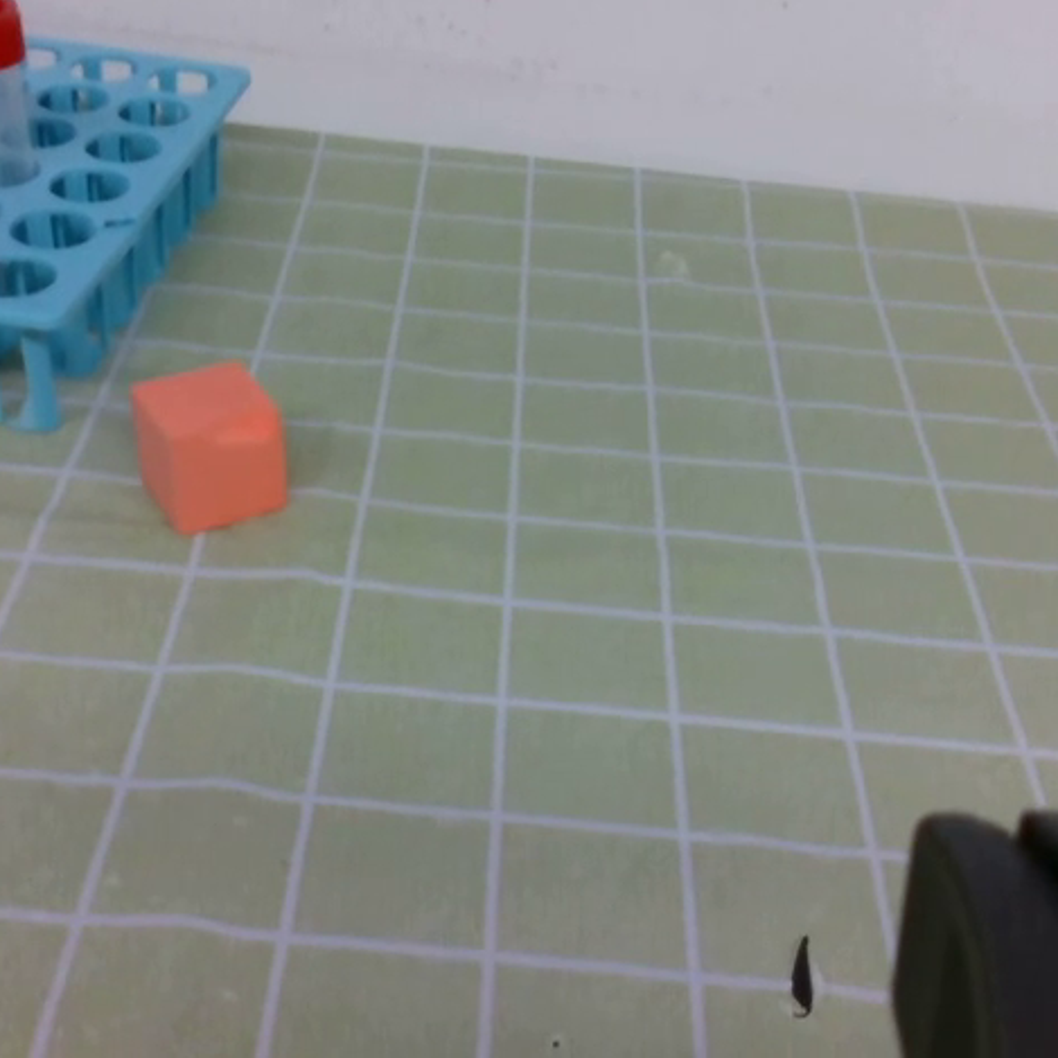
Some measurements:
> I need the width of the orange block. Answer in inches.
2
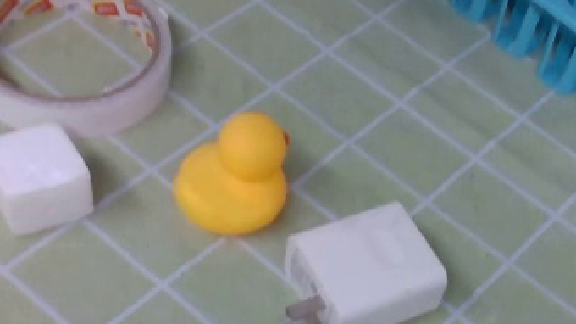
> I need the width of the duck. Answer in inches.
2
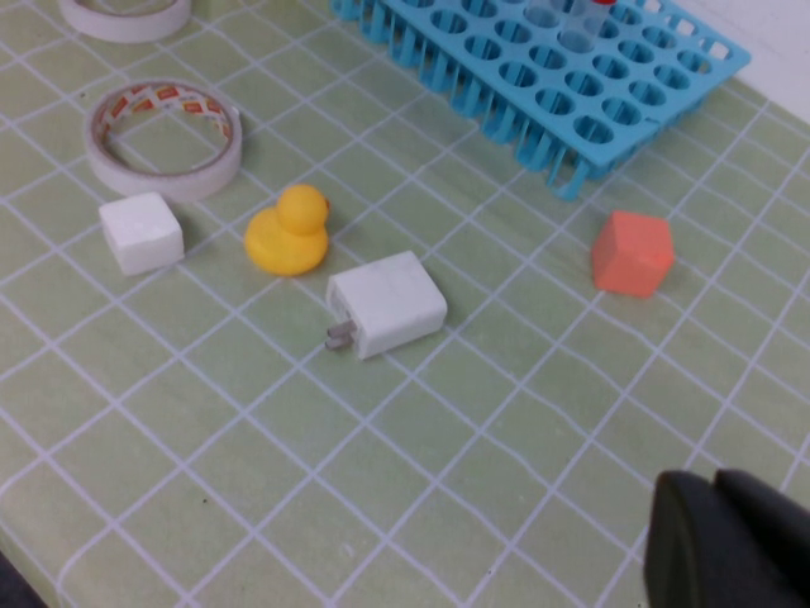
> I need the width of the orange cube at (x=634, y=252). Answer in inches.
2
